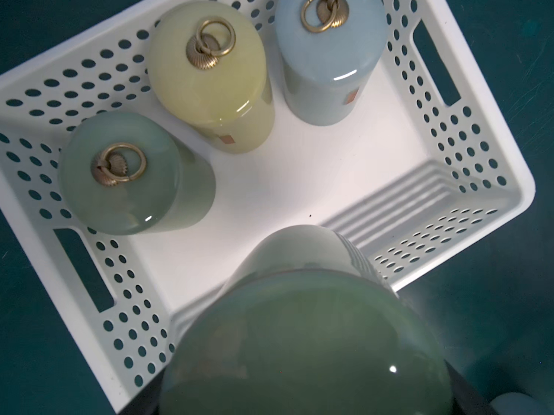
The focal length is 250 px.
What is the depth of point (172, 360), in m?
0.067
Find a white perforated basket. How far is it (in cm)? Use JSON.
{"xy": [413, 177], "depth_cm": 26.3}
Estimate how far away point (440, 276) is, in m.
0.267
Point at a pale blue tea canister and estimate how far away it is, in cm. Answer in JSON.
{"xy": [331, 23], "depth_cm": 16.2}
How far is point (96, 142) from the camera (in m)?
0.162
